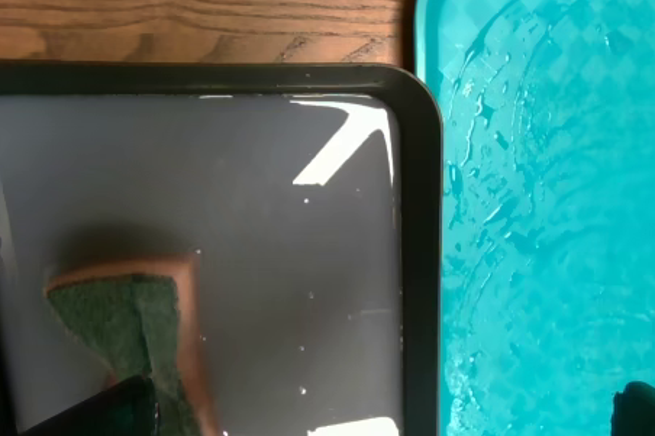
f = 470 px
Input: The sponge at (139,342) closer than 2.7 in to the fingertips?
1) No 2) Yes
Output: 1
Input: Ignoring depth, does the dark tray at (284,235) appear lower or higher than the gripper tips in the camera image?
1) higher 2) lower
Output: 1
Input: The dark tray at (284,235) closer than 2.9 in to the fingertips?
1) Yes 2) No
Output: 2
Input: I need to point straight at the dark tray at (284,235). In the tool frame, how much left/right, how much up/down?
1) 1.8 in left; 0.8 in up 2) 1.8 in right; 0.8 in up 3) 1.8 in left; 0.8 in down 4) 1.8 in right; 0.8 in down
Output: 3
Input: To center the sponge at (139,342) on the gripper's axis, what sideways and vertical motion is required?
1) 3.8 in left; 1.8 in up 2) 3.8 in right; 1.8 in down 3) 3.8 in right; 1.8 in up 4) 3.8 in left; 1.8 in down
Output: 4
